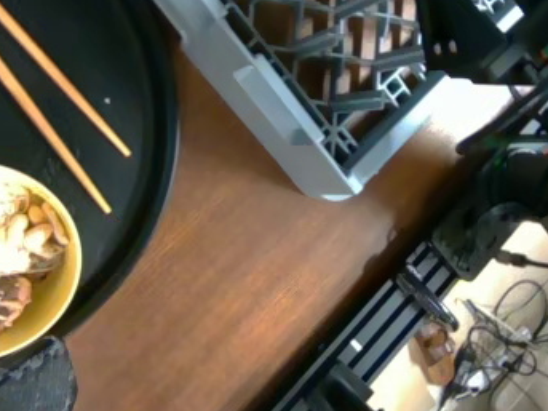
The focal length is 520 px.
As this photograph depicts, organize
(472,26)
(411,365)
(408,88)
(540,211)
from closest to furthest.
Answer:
(472,26) < (540,211) < (408,88) < (411,365)

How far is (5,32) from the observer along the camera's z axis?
1.163ft

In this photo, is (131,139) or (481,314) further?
(481,314)

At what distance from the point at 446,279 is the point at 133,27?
336 mm

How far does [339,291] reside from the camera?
461 mm

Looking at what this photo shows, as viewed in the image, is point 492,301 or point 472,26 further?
point 492,301

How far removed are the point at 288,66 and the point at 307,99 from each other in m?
0.066

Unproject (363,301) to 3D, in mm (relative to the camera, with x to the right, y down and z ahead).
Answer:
(81, 85, 463)

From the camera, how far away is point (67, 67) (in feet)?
1.211

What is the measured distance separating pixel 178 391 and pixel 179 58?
0.259 meters

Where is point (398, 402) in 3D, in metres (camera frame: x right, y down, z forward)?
(0.385, 0.603, 1.589)

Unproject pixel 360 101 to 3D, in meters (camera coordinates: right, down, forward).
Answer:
(0.071, -0.084, 0.414)

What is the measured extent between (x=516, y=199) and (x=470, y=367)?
1386 mm

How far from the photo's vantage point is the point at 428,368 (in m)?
1.599

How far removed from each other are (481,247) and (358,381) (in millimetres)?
164

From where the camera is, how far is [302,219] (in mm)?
441

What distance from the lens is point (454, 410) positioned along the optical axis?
165.6 cm

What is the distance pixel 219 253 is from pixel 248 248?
0.078ft

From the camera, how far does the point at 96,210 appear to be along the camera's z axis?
0.388m

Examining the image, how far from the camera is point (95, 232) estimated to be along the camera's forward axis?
39.0cm

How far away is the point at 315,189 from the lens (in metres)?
0.402

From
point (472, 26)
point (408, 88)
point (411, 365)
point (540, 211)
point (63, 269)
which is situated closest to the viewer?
point (472, 26)

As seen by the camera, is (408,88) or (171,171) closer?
(171,171)
